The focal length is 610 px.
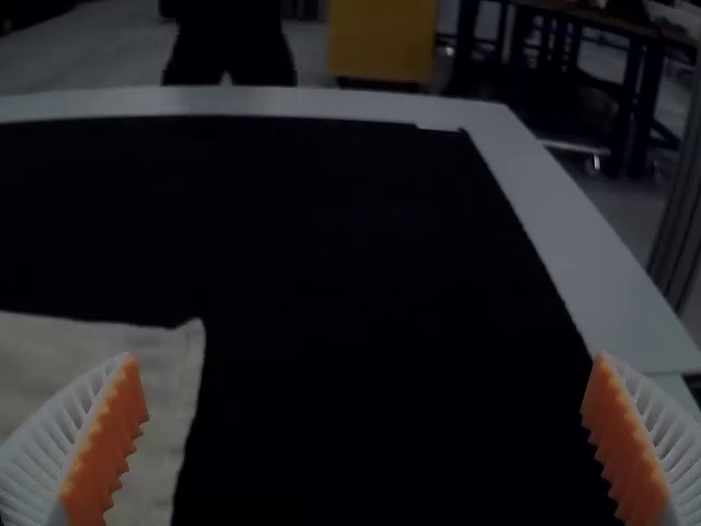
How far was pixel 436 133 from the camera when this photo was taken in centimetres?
87.0

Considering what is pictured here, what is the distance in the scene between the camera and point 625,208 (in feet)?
7.56

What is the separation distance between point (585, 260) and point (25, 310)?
530mm

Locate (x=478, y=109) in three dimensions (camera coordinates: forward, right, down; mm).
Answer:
(1064, 221, -309)

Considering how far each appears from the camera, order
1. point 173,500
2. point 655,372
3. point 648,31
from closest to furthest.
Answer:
point 173,500
point 655,372
point 648,31

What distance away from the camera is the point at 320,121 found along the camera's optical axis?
2.864 ft

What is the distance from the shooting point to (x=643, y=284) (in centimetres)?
55.2

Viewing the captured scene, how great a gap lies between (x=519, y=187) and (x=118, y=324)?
0.52 metres

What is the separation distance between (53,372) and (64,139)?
0.53 meters

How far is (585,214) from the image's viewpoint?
685mm

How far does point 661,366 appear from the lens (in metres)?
0.44

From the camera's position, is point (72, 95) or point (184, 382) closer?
point (184, 382)

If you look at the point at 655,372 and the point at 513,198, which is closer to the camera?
the point at 655,372

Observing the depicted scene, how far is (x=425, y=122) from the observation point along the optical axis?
0.94 metres

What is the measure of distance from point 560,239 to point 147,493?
0.49m

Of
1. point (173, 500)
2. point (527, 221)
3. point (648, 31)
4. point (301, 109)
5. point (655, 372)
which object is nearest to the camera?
point (173, 500)

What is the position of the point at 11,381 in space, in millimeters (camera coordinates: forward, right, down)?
(339, -236, 72)

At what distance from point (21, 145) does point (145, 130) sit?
0.20 m

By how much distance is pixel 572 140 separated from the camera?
106.07 inches

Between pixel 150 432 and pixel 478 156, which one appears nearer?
pixel 150 432

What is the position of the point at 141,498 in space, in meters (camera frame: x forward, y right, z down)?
(0.287, -0.118, 0.120)

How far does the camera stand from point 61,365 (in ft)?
1.20

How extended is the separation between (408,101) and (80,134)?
22.67 inches
